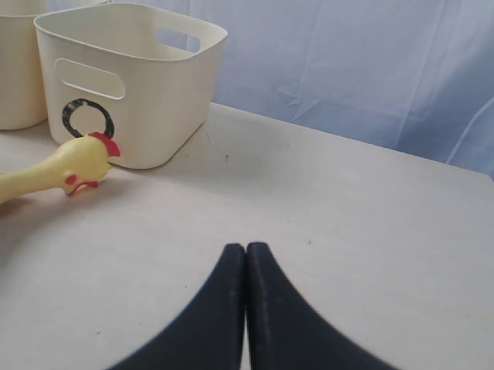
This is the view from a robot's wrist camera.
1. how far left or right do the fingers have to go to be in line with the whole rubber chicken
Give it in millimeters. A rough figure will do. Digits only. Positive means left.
163
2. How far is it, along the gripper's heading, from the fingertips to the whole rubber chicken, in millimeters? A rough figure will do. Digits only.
257
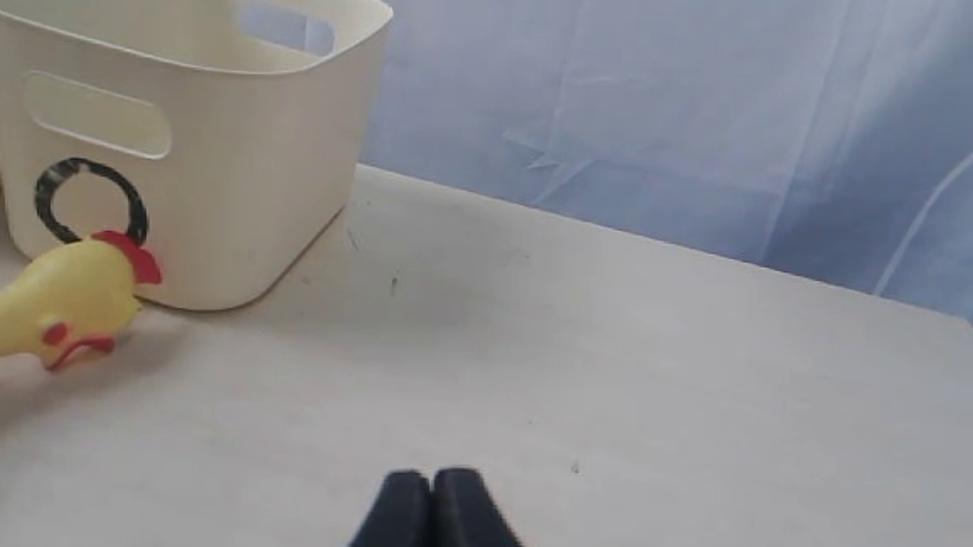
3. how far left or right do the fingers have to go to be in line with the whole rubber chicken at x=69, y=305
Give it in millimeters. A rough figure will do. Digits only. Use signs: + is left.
162
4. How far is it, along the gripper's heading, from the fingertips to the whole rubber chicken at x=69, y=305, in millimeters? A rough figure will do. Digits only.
257
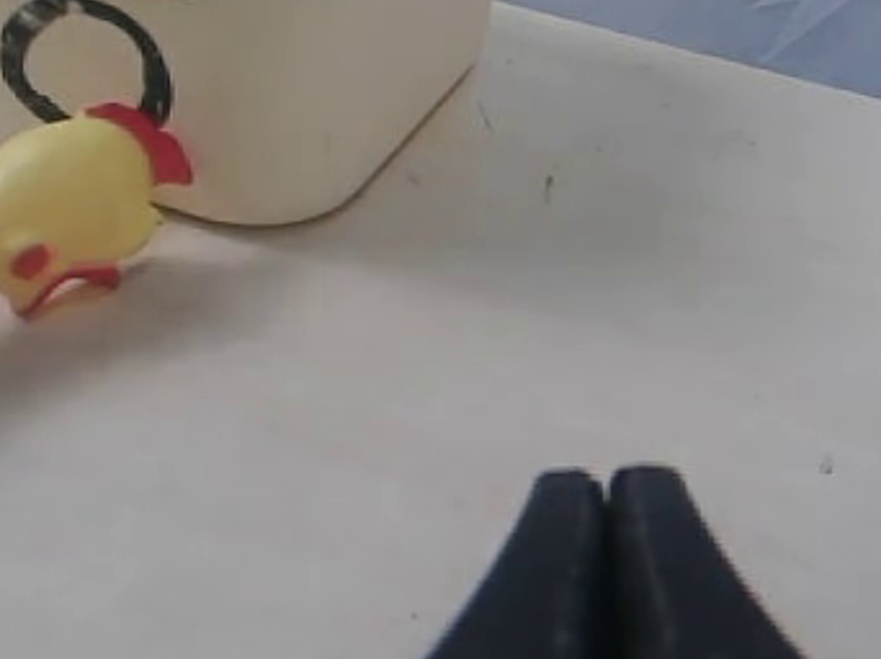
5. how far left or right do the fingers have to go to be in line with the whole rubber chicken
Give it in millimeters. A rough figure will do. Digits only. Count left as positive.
162
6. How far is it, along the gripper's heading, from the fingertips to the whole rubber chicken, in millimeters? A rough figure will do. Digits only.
258
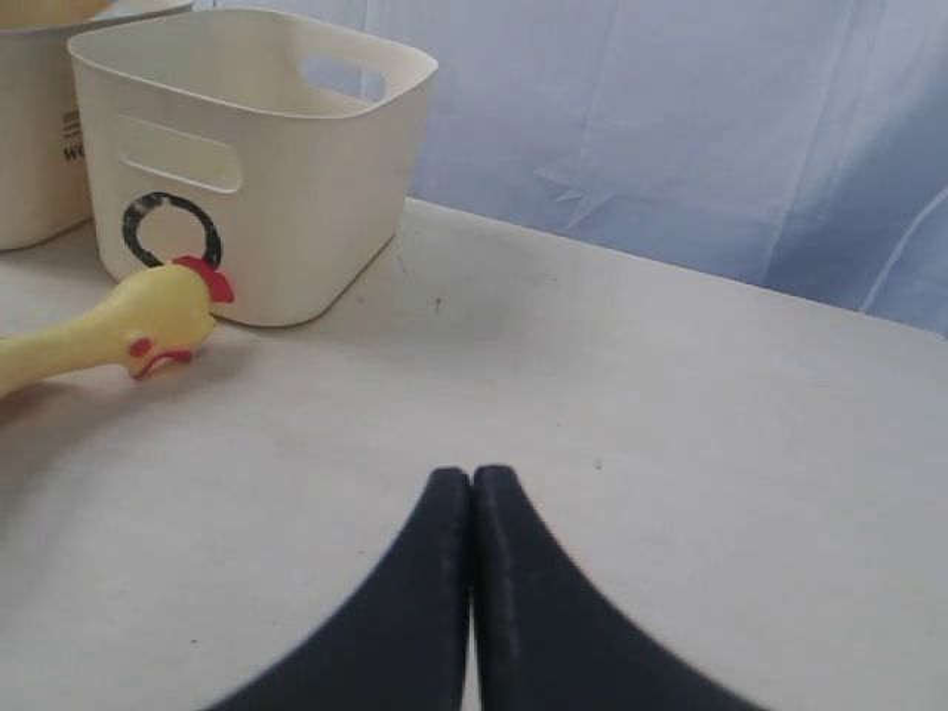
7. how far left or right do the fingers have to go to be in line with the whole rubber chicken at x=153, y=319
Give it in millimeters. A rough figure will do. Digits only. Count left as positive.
162
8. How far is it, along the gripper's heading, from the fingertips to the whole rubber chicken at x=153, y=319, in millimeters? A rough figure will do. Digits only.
258
